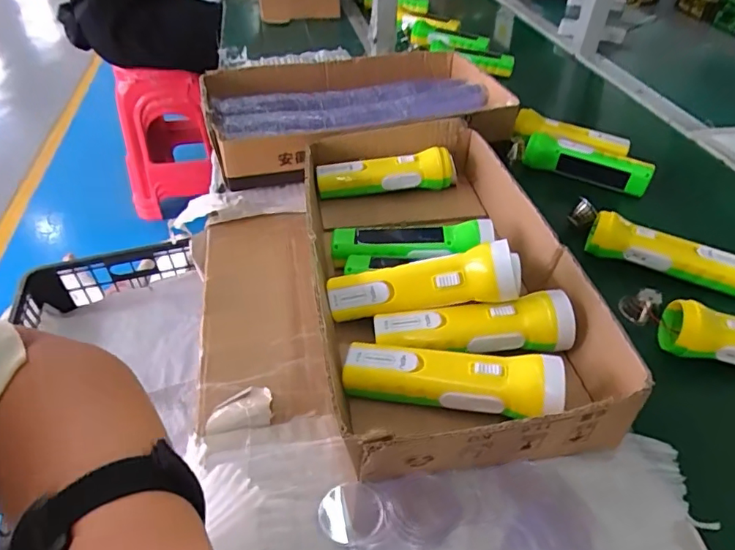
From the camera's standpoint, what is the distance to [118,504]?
20.3cm

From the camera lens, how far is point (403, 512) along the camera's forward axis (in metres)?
0.350

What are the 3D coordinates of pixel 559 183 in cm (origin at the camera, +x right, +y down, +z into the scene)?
(26.7, -12.7, 71.3)

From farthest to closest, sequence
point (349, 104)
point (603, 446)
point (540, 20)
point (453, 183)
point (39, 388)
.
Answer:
point (540, 20)
point (349, 104)
point (453, 183)
point (603, 446)
point (39, 388)

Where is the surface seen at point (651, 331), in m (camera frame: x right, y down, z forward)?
(0.277, 0.055, 0.499)

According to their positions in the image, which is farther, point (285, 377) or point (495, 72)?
point (495, 72)

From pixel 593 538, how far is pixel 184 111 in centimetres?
163.5

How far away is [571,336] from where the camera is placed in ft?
1.412

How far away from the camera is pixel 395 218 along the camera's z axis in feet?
2.089

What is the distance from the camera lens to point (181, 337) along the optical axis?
1026mm

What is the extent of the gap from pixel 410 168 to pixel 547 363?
30.9 cm

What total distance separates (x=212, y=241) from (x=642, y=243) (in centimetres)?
47.3

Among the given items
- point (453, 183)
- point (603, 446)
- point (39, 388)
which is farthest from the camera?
point (453, 183)

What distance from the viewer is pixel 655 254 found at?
535 millimetres

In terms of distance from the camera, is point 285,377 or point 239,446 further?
point 285,377

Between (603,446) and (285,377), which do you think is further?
(285,377)

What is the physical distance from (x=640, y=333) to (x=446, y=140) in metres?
0.313

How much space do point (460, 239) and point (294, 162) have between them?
23.6cm

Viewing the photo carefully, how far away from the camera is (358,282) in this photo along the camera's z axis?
1.496 ft

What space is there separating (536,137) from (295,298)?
39.8cm

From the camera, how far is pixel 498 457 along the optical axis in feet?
1.215

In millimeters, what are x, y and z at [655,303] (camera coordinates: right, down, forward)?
(281, 28, 500)

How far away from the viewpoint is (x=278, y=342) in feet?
1.557
